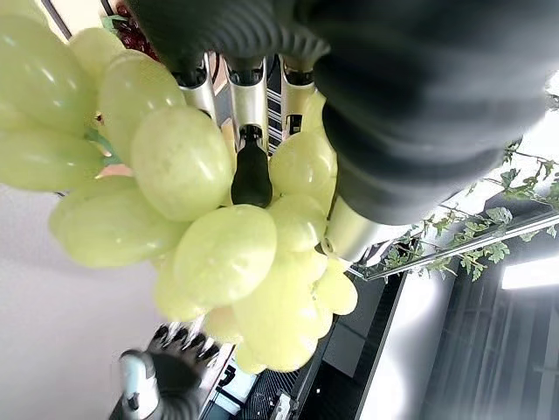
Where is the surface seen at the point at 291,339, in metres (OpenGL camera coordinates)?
(0.002, -0.040, -0.096)

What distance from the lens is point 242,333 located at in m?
0.102

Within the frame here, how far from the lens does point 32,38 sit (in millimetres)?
79

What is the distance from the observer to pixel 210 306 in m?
0.082

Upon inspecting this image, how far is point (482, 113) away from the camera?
4.7 centimetres

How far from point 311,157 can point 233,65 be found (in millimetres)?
47

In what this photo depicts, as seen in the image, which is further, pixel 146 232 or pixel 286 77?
pixel 286 77

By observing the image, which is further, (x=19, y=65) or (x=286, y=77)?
(x=286, y=77)

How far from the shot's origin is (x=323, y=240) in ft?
0.333

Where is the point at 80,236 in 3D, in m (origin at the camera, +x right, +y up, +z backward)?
(-0.065, -0.004, -0.088)

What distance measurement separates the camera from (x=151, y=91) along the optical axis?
0.286 feet

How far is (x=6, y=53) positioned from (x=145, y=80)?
0.119 ft

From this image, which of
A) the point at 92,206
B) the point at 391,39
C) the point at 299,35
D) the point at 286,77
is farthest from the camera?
the point at 286,77

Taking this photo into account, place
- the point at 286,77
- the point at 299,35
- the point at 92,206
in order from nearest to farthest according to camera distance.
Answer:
the point at 299,35, the point at 92,206, the point at 286,77

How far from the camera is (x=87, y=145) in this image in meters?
0.099

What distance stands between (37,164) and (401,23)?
0.109 meters

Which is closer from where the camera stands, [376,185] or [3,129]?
[376,185]

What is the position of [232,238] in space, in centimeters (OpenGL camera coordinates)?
(-1.5, -0.4, -7.6)

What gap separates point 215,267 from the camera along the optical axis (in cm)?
7.5

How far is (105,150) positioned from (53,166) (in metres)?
0.022

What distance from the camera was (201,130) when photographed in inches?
3.05

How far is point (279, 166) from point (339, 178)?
0.047 meters

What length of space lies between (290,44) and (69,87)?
2.84 inches
